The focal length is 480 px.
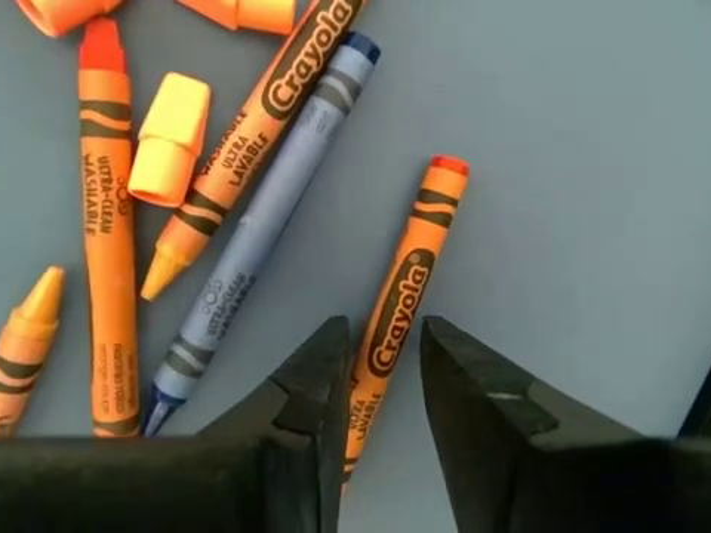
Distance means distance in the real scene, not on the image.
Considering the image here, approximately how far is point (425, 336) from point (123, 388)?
0.200ft

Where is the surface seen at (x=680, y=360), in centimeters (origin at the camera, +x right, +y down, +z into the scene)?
(8.3, 2.4, 12.6)

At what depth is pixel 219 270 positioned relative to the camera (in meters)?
0.09

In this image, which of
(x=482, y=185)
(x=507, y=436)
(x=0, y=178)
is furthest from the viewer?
(x=482, y=185)

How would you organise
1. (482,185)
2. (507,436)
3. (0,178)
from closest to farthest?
1. (507,436)
2. (0,178)
3. (482,185)

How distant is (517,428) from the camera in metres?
0.06

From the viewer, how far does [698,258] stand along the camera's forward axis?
0.12 m

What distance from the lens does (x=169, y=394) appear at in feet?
0.31

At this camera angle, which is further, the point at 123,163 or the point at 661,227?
the point at 661,227

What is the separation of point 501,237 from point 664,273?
0.05m

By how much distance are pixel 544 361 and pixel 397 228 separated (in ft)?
0.16

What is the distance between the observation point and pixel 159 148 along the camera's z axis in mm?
86

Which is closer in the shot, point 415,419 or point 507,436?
point 507,436

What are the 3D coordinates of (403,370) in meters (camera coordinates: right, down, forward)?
(0.011, 0.023, 0.109)

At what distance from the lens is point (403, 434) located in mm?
110

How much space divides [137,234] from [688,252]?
12.8 cm

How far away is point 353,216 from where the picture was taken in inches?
3.97

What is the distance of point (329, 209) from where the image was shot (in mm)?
99

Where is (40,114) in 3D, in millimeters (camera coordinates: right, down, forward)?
(-57, -28, 84)

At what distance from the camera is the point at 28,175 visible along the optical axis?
85 mm

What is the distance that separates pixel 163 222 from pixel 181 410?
39 mm

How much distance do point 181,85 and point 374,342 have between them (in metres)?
0.06

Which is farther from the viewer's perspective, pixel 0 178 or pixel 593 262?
pixel 593 262
